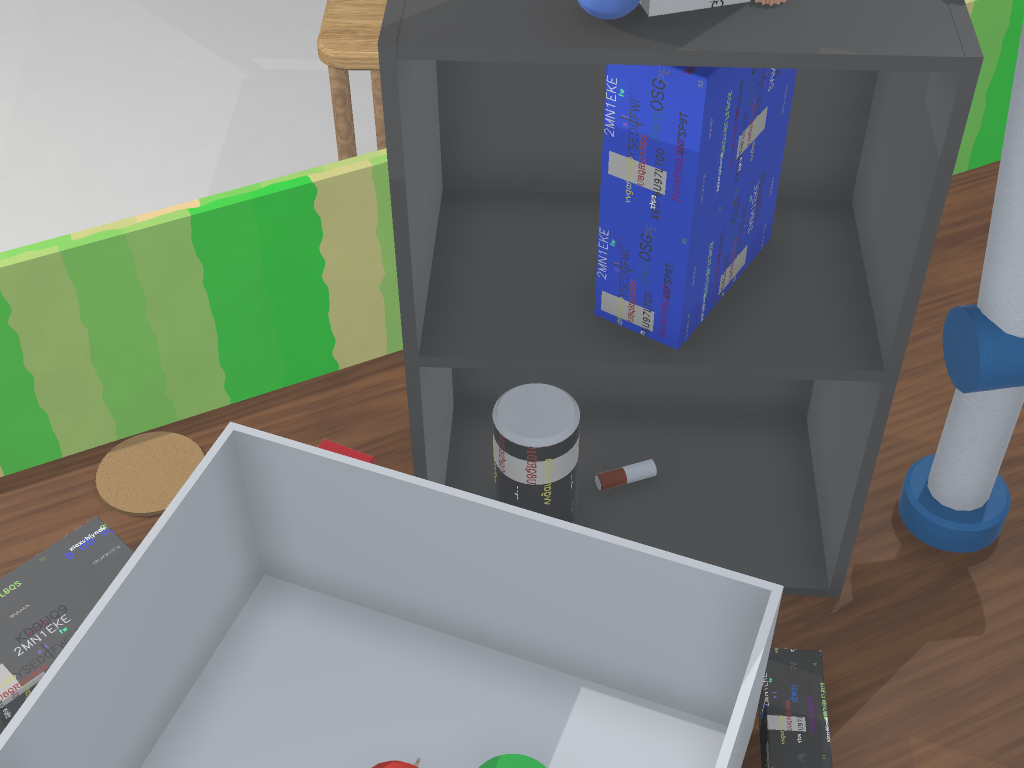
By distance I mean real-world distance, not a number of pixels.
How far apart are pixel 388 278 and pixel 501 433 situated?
0.366 meters

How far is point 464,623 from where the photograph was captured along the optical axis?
3.428 feet

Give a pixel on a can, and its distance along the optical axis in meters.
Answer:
(537, 450), 1.034 meters

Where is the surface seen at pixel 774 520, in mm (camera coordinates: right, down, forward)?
(212, 110, 1132)

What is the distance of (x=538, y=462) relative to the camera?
1044 millimetres

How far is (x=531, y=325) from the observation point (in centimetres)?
95.0

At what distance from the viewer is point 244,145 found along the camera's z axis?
258.3 centimetres

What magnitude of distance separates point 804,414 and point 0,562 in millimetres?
678

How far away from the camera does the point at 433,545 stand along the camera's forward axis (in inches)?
39.03

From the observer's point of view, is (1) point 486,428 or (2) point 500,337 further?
(1) point 486,428

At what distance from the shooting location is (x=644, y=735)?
100.1 centimetres

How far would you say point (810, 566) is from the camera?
1099 mm

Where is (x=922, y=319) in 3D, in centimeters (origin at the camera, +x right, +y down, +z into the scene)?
(38.6, -6.1, 131.6)

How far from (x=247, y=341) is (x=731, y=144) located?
621 millimetres

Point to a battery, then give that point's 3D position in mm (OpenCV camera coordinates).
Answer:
(625, 475), at (93, 75, 1151)

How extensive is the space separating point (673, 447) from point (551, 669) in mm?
242

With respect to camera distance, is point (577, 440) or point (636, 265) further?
point (577, 440)

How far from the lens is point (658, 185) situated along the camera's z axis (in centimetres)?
85.2

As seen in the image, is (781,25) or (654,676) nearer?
(781,25)
